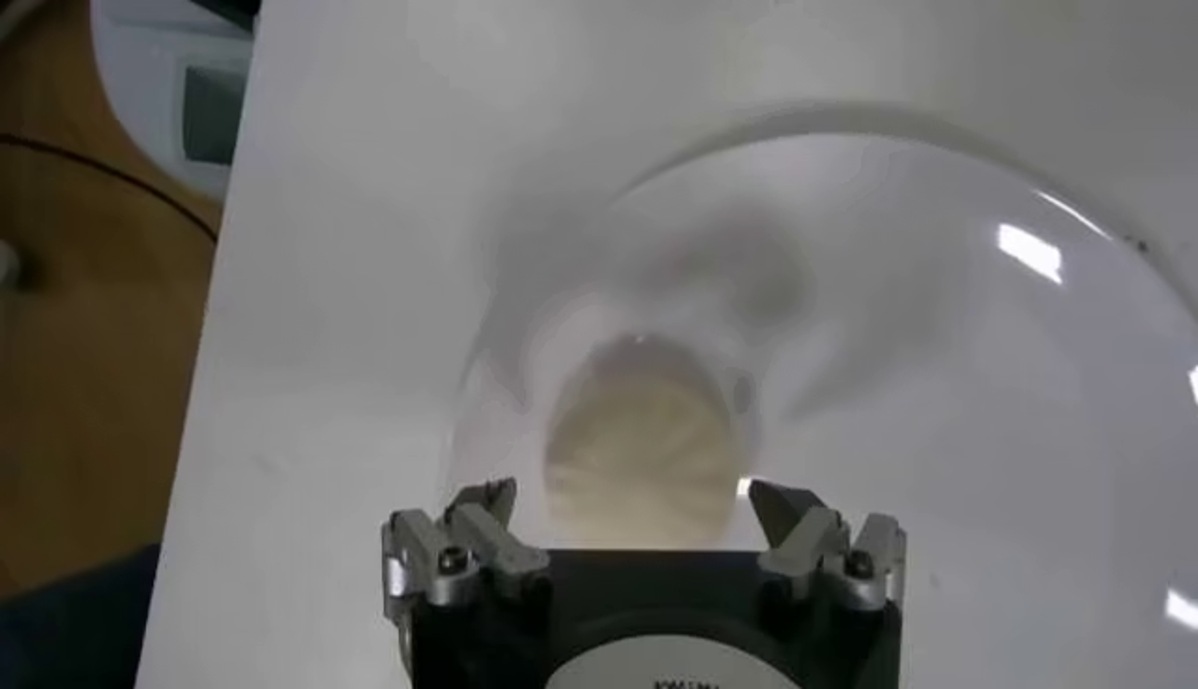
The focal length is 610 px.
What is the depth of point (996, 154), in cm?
25.9
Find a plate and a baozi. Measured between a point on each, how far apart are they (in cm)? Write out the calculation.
Plate: at (1049, 377), depth ~ 25.0 cm
Baozi: at (639, 448), depth ~ 26.3 cm
Offset across the image ~ 17.1 cm
Depth offset = 26.3 - 25.0 = 1.3 cm
Straight-line distance = sqrt(offset across the image**2 + depth offset**2) = sqrt(17.1**2 + 1.3**2) = 17.1 cm
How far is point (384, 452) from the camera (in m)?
0.29
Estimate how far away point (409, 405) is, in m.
0.29
